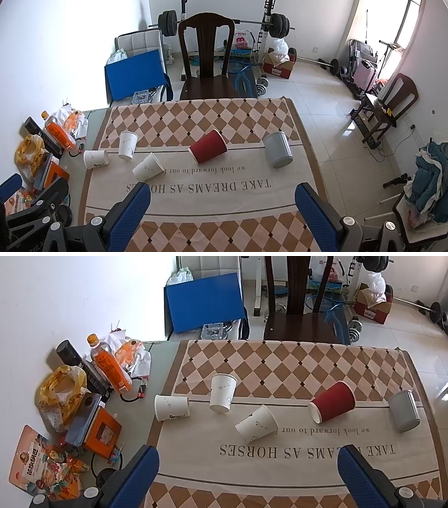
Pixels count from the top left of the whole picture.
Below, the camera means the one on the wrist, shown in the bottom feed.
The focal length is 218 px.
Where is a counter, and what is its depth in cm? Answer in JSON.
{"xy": [316, 482], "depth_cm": 46.8}
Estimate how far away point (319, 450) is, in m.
0.518
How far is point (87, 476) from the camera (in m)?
0.474
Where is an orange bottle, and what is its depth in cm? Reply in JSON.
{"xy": [109, 366], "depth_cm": 54.4}
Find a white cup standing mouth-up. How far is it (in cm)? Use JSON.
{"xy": [222, 392], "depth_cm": 57.2}
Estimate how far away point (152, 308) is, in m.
1.023
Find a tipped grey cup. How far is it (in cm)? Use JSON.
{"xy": [403, 411], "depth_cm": 49.8}
